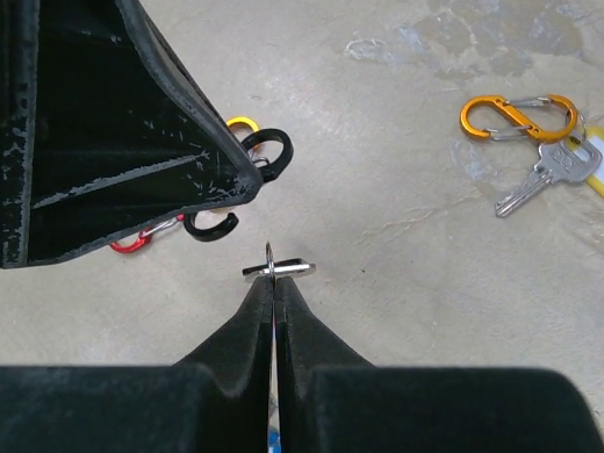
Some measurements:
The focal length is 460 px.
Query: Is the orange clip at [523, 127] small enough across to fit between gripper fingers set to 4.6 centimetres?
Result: yes
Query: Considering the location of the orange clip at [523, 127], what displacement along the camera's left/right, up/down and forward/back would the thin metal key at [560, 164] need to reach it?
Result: left 2 centimetres, up 2 centimetres, forward 0 centimetres
